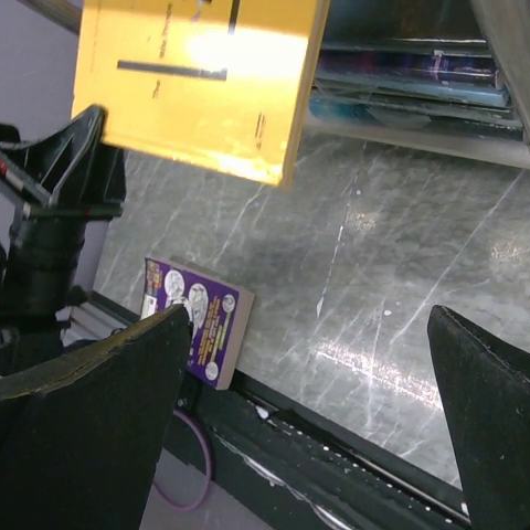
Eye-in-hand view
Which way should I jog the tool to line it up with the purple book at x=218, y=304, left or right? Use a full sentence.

To center on the purple book at x=218, y=304, the arm must translate left.

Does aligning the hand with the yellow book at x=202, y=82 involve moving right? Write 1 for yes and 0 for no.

0

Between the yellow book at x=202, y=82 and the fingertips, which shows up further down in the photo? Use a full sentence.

The fingertips are further down in the photo.

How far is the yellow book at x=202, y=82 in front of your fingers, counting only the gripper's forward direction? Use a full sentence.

Projected onto the approach axis, the distance from the fingertips to the yellow book at x=202, y=82 comes to 189 millimetres.

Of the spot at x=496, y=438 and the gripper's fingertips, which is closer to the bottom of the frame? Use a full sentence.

The spot at x=496, y=438 is closer to the bottom edge than the gripper's fingertips.

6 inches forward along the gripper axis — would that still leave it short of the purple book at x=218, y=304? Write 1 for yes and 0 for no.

1

